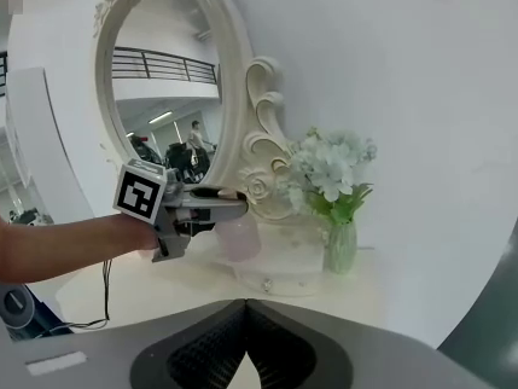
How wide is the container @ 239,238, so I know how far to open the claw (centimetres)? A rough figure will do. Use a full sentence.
The physical width of the container @ 239,238 comes out to 7 centimetres.
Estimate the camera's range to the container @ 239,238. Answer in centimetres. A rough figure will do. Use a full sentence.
The camera is separated from the container @ 239,238 by 29 centimetres.
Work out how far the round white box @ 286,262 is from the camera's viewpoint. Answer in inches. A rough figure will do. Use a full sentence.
The depth of the round white box @ 286,262 is 13 inches.
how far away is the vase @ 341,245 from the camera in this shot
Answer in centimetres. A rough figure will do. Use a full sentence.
The range from the camera to the vase @ 341,245 is 31 centimetres.
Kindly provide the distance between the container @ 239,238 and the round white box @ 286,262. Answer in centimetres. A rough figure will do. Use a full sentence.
The direct distance between the container @ 239,238 and the round white box @ 286,262 works out to 10 centimetres.
